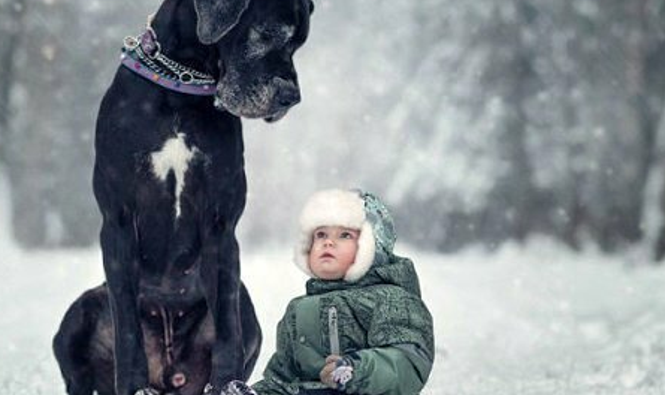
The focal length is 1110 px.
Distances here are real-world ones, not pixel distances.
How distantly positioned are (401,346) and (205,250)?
0.91m

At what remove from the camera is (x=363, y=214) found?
424 cm

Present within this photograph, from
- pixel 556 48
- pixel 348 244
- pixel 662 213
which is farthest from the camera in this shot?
pixel 556 48

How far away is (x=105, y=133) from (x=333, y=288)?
1.08m

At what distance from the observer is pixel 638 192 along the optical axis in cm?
2066

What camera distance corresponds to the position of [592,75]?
21.1 m

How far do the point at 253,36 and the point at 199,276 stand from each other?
0.98m

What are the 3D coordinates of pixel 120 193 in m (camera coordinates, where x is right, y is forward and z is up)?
(-0.83, 4.33, 0.01)

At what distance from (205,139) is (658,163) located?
16022 millimetres

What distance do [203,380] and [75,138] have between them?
18192 mm

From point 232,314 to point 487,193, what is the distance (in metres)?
18.9

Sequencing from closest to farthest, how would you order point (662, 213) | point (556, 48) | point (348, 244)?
point (348, 244), point (662, 213), point (556, 48)

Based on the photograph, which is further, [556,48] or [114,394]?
[556,48]

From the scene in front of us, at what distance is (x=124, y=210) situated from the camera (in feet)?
14.2

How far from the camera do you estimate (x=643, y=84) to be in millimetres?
20173

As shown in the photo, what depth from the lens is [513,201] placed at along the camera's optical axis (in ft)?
74.0

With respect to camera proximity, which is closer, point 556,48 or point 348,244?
point 348,244

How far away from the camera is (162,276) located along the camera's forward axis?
4430 mm

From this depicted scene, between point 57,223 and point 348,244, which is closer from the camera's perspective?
point 348,244

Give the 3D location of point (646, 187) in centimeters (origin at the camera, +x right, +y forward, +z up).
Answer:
(552, 2016, 18)

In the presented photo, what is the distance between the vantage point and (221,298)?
4436 mm

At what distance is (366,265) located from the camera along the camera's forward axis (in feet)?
13.7

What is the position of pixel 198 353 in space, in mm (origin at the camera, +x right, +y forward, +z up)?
(-564, 4658, -655)
